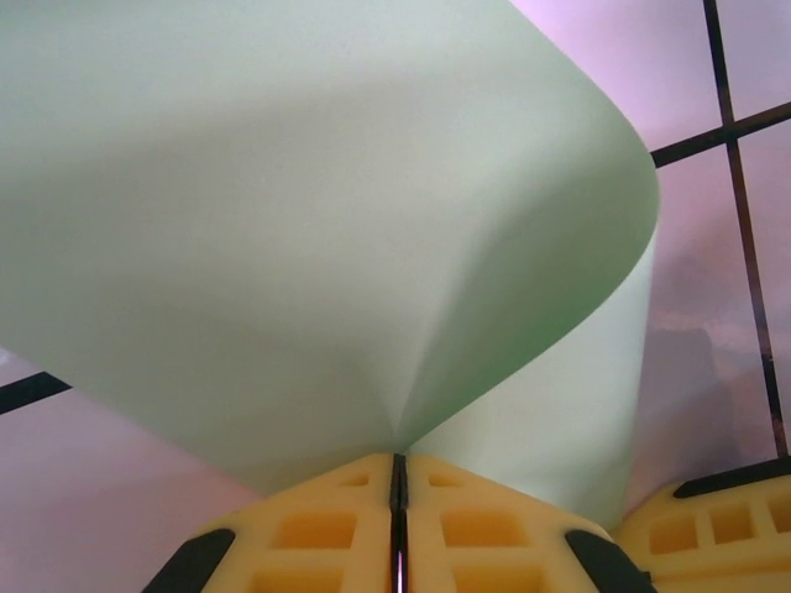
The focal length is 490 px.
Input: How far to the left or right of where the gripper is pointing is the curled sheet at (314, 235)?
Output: 1.5 cm left
